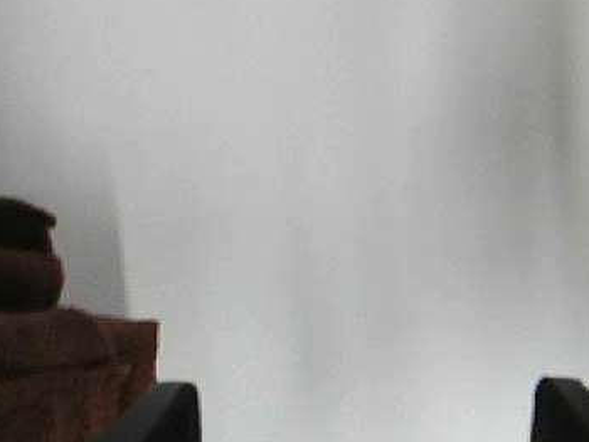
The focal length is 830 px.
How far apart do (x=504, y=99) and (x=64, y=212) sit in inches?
7.62

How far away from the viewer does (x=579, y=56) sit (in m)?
0.378

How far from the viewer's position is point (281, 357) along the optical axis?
0.946 feet

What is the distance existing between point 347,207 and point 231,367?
0.071 meters

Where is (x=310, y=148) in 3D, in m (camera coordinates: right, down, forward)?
(0.006, -0.025, 0.292)

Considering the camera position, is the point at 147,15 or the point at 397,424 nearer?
the point at 147,15

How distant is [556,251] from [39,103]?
0.779 feet

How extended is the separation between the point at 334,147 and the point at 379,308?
0.211 ft

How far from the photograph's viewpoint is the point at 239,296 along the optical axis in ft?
0.912

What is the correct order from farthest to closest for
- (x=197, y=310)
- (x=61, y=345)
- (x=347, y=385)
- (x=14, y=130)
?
(x=347, y=385), (x=197, y=310), (x=14, y=130), (x=61, y=345)

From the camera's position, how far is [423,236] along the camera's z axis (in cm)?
32.4

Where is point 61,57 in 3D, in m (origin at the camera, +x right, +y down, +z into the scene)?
(-0.065, -0.046, 0.242)

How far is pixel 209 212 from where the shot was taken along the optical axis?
271 mm

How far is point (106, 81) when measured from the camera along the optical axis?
25.0 centimetres

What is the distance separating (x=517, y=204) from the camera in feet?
1.169

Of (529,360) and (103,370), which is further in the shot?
(529,360)

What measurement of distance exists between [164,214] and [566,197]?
20.2 centimetres

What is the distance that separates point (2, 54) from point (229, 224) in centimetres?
8.4

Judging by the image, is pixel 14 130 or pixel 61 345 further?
pixel 14 130

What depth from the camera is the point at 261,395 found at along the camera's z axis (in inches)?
11.18

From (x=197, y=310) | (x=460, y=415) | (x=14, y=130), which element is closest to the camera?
(x=14, y=130)

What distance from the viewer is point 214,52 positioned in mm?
270

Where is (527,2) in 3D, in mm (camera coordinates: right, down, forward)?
(101, -95, 356)
